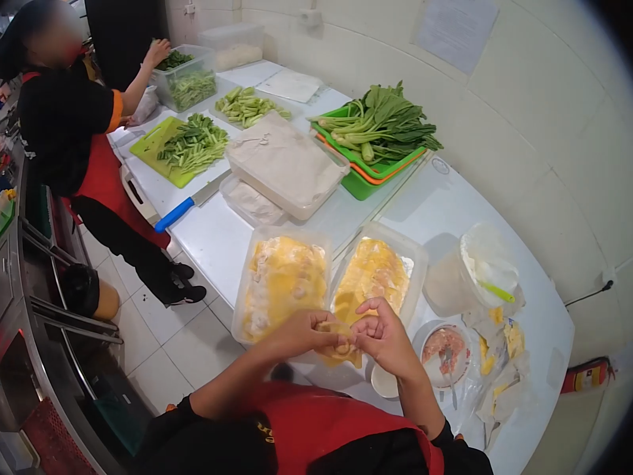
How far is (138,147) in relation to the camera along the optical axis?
0.621 m

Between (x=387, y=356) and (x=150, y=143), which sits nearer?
(x=387, y=356)

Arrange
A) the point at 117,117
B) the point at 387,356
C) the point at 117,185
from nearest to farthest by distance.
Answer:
the point at 387,356 → the point at 117,117 → the point at 117,185

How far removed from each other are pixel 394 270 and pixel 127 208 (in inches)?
29.24

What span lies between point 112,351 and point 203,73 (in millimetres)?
1669

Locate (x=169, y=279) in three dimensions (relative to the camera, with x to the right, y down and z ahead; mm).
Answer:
(-825, 238, 1189)

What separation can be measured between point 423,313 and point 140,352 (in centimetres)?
149.9

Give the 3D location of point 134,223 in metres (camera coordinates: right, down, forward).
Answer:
(-0.569, -0.048, 0.612)

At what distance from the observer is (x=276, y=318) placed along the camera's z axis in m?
0.414

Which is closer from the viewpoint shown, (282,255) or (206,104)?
(282,255)

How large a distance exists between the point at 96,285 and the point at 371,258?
1426 millimetres

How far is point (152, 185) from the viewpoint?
56.9 centimetres

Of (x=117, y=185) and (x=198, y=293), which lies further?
(x=198, y=293)

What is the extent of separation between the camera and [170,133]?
0.650 m

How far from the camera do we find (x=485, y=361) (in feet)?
1.533

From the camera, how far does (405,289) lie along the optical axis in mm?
535

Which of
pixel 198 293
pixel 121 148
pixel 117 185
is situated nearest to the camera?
pixel 117 185

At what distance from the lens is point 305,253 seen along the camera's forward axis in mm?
480

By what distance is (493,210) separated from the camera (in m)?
0.735

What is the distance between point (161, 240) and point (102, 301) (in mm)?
764

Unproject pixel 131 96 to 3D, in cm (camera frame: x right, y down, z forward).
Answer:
(-49.5, -39.5, 43.9)

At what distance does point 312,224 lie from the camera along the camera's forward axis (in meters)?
0.577

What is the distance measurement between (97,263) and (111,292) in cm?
43.7
